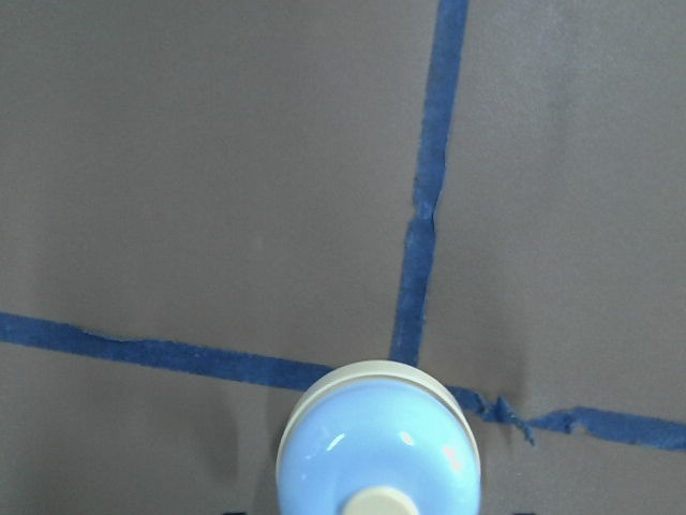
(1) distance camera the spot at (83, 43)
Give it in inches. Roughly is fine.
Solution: roughly 8 inches
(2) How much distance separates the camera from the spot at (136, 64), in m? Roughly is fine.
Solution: roughly 0.21 metres
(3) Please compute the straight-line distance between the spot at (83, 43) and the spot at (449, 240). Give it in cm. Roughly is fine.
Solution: roughly 17 centimetres
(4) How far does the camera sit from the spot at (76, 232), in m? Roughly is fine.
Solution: roughly 0.21 metres
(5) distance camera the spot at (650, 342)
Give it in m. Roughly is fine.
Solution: roughly 0.20 metres
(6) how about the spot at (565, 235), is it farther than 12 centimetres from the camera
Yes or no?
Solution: yes
